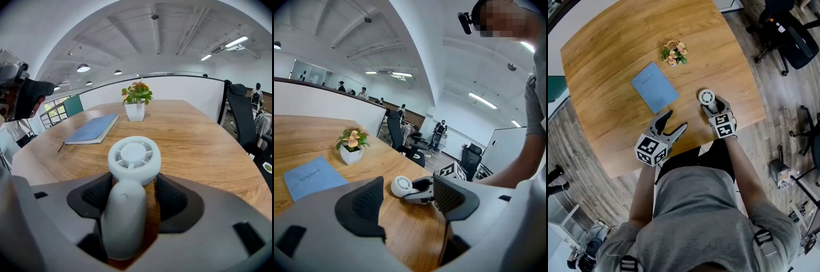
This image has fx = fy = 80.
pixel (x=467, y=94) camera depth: 3.1 m
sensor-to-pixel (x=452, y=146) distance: 3.9 m
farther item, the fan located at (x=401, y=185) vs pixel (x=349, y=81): pixel (x=349, y=81)
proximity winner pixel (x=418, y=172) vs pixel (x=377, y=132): pixel (x=418, y=172)
